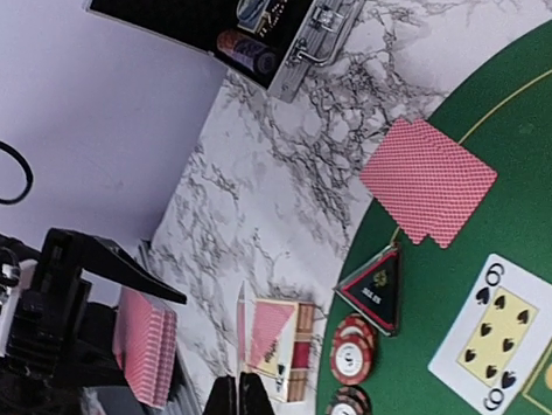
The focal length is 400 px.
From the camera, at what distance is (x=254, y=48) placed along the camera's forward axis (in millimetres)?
454

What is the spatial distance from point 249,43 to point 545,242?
0.40 meters

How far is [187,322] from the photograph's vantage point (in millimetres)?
531

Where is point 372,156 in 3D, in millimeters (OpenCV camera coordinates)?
(82, -43, 332)

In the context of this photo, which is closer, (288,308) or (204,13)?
(288,308)

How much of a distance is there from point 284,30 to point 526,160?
1.041 feet

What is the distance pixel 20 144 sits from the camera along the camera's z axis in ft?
1.77

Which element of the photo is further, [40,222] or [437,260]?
[40,222]

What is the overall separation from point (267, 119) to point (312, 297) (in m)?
0.23

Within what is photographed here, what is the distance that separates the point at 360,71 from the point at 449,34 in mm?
101

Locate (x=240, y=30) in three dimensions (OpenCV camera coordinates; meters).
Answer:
(-0.046, -0.248, 0.529)

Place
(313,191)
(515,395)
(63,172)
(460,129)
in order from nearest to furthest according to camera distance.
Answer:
(515,395) < (460,129) < (313,191) < (63,172)

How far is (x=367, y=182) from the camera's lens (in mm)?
332

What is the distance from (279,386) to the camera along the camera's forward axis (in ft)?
1.09

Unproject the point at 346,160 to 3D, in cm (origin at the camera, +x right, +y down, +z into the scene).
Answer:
(6.4, -4.2, 36.1)

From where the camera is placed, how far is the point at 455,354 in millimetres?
236

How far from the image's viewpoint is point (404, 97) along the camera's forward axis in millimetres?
318

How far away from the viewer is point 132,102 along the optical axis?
1.964 ft

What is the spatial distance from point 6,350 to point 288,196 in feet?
1.01

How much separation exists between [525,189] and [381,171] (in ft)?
0.41

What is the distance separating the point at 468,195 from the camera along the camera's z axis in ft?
0.84

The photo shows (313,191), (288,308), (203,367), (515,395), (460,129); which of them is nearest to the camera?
(515,395)
